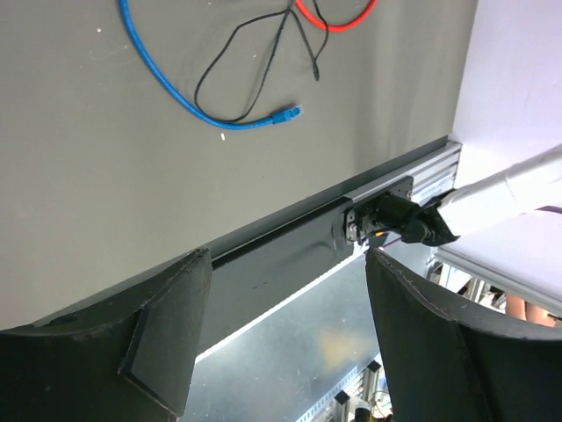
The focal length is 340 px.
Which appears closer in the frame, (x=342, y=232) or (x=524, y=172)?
(x=524, y=172)

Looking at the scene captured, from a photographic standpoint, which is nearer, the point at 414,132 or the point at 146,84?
the point at 146,84

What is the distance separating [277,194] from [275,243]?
0.073 metres

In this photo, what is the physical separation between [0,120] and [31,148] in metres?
0.026

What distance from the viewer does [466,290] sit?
1.261m

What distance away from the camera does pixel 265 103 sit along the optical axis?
387mm

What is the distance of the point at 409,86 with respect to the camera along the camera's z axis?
56.9 centimetres

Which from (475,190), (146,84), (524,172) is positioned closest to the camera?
(146,84)

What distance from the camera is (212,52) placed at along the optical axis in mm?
326

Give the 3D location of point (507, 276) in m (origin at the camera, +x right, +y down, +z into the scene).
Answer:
(0.522, 0.153, 0.799)

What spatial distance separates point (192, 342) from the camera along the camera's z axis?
122mm

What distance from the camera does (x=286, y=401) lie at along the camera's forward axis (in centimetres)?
65.9

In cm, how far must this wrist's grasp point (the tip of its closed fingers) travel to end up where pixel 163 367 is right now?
6.9

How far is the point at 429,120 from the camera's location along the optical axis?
655mm

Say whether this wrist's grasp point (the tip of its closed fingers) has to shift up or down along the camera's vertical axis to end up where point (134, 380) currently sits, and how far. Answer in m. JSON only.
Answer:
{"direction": "down", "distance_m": 0.019}

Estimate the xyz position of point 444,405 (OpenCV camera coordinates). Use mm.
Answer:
(35, 43, 75)

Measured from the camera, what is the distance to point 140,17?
0.904ft

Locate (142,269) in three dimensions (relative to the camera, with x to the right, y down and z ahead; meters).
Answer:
(-0.150, 0.061, 0.359)

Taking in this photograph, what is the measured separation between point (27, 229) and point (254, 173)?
22.8cm

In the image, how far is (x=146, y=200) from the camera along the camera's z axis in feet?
1.098

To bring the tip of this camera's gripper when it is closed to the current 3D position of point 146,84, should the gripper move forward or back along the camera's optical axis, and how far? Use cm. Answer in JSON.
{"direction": "forward", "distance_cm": 14.7}

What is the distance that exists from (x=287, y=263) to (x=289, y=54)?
28.2 centimetres

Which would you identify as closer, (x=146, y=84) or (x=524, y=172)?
(x=146, y=84)

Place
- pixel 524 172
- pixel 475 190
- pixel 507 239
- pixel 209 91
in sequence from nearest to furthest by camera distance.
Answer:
pixel 209 91 < pixel 524 172 < pixel 475 190 < pixel 507 239

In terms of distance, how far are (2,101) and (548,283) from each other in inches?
37.27

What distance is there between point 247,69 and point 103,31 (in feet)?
0.455

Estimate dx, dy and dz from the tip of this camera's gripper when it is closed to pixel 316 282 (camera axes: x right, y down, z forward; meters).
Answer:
(0.052, 0.101, 0.432)
